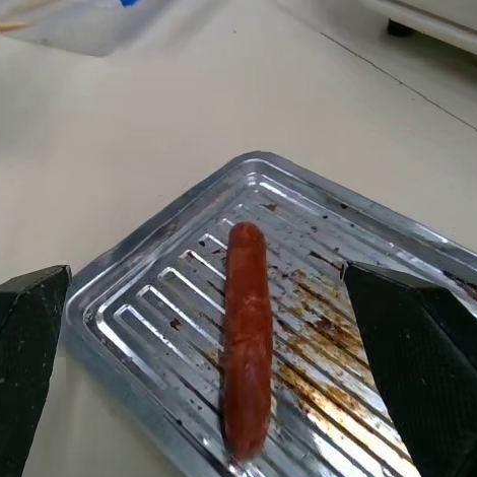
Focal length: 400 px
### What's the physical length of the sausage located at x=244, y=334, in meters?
0.098 m

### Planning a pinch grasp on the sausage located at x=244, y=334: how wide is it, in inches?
0.7 in

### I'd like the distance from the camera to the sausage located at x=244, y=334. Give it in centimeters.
14.7 cm

